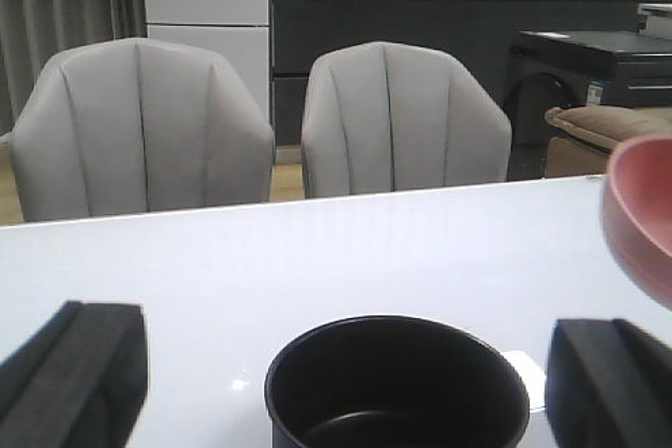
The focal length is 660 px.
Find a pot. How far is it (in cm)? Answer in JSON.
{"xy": [400, 414], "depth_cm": 52.3}
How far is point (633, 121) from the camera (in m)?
1.81
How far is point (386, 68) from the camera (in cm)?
148.8
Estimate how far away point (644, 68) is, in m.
2.04
